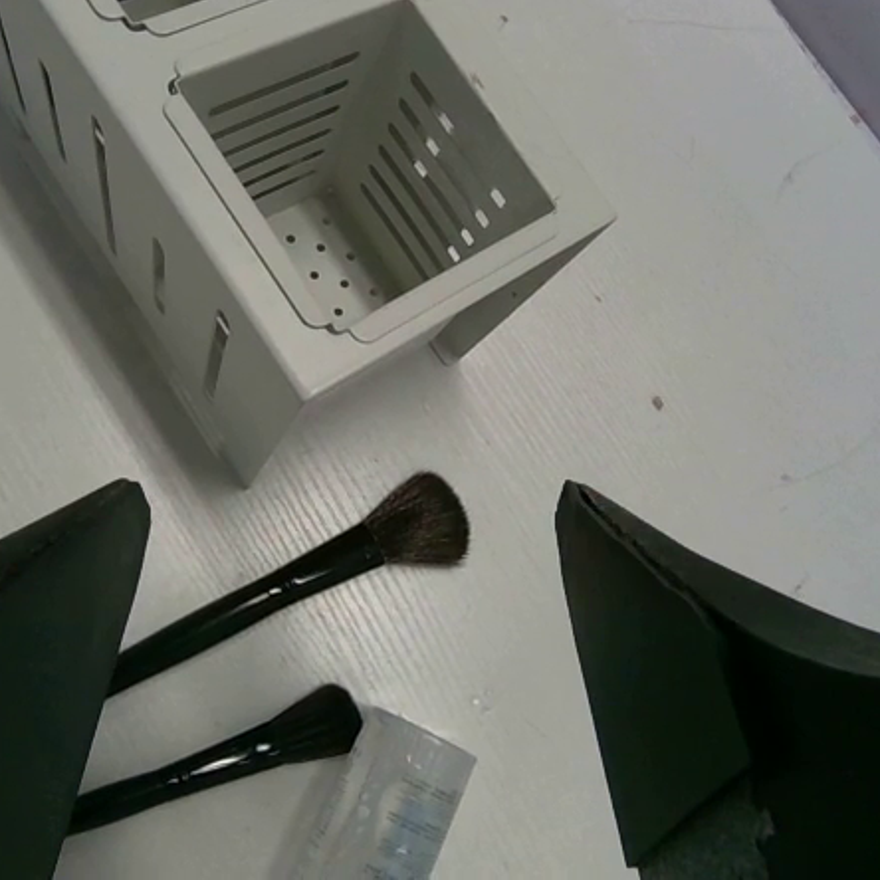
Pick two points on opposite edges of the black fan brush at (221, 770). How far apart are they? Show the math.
True span ≈ 9.9 cm
Edges: (84, 831), (358, 710)
Span in pixels = √((358 − 84)² + (831 − 710)²) = 300 px
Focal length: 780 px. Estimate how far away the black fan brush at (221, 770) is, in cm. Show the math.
Distance = focal length × true span / span in pixels = 780 × 9.9 / 300 = 25.7 cm
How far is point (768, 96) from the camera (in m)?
0.424
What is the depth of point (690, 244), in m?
0.385
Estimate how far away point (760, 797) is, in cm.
7.1
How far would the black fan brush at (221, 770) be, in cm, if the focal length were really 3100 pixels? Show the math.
Distance = focal length × true span / span in pixels = 3100 × 9.9 / 300 = 102.3 cm
